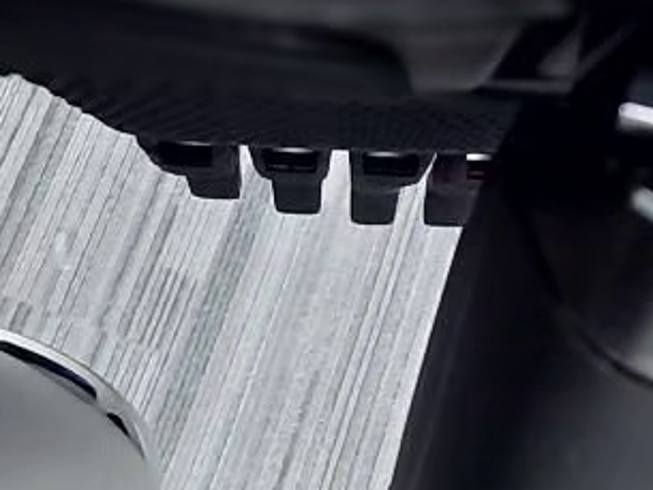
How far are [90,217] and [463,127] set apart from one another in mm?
588

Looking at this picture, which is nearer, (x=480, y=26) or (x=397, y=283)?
(x=480, y=26)

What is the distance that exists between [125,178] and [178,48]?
0.594 m

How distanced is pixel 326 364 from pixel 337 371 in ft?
0.053

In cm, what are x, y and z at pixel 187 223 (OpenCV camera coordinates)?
(-13.9, -1.9, 64.4)

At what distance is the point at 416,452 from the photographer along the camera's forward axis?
0.064 meters

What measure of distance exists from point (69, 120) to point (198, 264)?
17.3cm

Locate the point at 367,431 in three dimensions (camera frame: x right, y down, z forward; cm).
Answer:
(4.6, 21.5, 71.1)

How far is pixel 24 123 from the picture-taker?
58.4 cm

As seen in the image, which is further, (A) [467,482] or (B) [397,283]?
(B) [397,283]

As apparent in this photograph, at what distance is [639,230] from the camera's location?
43 millimetres

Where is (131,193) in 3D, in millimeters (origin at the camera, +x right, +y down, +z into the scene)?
(-186, -47, 621)

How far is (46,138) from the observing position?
591 millimetres

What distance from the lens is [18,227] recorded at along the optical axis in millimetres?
575

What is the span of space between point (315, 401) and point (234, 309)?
0.138 meters

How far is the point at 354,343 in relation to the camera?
2.346 ft

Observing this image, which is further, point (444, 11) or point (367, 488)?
point (367, 488)

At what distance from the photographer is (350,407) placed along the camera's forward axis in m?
0.706

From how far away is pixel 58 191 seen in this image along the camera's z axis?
0.592 metres

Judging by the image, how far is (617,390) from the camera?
0.146ft

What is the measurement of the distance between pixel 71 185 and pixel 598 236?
1.999ft
